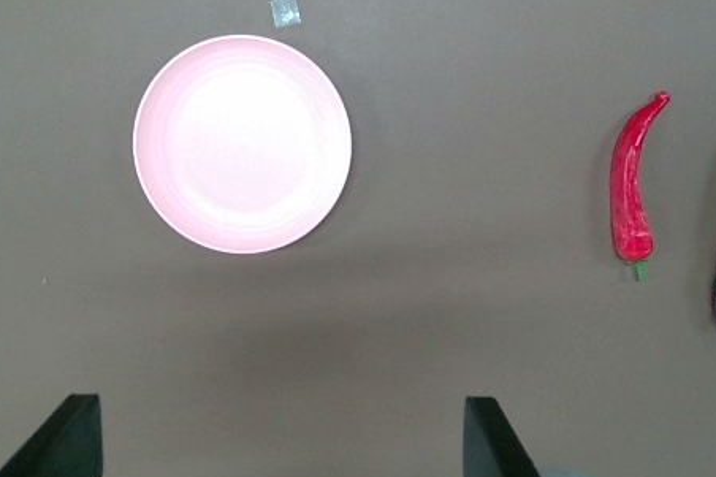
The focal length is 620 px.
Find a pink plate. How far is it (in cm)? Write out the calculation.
Pixel: (243, 124)
Opposite edges: (133, 144), (350, 144)
Size in pixels = 350 - 133 = 217 px
Real size ≈ 19.6 cm
Distance from the camera = focal length × real size / size in pixels = 620 × 19.6 / 217 = 56.0 cm
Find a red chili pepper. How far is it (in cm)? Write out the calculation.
Pixel: (632, 238)
Opposite edges: (626, 260), (643, 106)
Size in pixels = √((643 - 626)² + (260 - 106)²) = 155 px
Real size ≈ 14.3 cm
Distance from the camera = focal length × real size / size in pixels = 620 × 14.3 / 155 = 57.2 cm
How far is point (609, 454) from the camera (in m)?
0.60
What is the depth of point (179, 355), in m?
0.60
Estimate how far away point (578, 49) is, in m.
0.57
